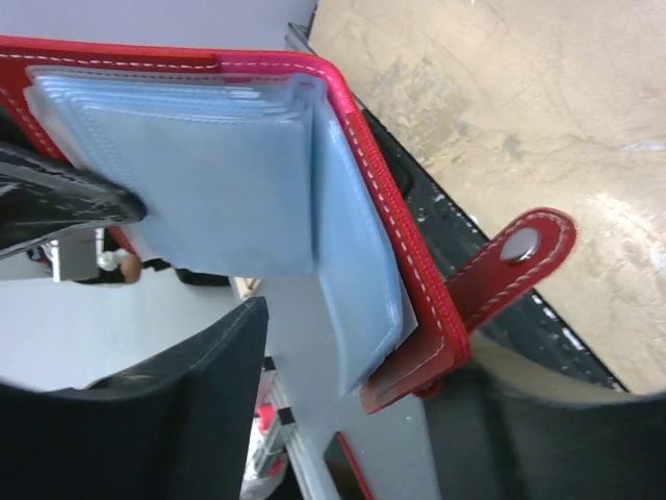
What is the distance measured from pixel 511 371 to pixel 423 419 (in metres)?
0.375

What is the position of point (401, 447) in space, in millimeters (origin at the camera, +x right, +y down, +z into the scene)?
(67, 214, 457)

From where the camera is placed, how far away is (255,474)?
2.733ft

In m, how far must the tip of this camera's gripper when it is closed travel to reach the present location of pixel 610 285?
0.210

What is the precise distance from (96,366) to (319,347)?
2280 mm

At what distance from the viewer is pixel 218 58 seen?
0.312 ft

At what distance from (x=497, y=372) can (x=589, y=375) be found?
250 mm

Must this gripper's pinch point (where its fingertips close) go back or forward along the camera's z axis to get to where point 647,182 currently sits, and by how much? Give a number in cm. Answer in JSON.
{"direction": "forward", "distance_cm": 9.2}

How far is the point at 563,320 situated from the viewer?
0.294 m

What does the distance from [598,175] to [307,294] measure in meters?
0.450

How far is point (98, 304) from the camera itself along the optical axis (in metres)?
2.614

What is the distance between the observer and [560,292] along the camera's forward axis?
29.4 centimetres

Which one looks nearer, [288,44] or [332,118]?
[332,118]

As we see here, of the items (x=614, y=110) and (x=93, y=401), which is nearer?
(x=93, y=401)

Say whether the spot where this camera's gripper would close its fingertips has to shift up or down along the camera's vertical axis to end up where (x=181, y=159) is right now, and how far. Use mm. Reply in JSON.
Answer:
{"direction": "up", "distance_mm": 45}

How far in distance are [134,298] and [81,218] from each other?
9.595 feet

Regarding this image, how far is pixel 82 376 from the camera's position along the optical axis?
2284 millimetres

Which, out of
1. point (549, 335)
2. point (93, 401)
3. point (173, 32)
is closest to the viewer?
point (93, 401)

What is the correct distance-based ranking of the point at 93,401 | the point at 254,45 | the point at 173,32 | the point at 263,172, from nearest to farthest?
the point at 93,401, the point at 263,172, the point at 173,32, the point at 254,45

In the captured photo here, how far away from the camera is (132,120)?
4.07 inches

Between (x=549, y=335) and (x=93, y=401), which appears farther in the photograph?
(x=549, y=335)

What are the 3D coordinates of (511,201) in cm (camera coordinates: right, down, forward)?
(13.5, -4.3, 32.3)

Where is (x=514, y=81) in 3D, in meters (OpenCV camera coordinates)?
(0.134, -0.135, 0.314)

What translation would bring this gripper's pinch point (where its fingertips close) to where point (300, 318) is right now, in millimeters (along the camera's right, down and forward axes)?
(-66, 83, 521)

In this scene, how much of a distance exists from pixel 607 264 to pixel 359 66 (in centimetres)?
35.9

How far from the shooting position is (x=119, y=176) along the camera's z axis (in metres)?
0.124

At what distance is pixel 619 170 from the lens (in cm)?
25.4
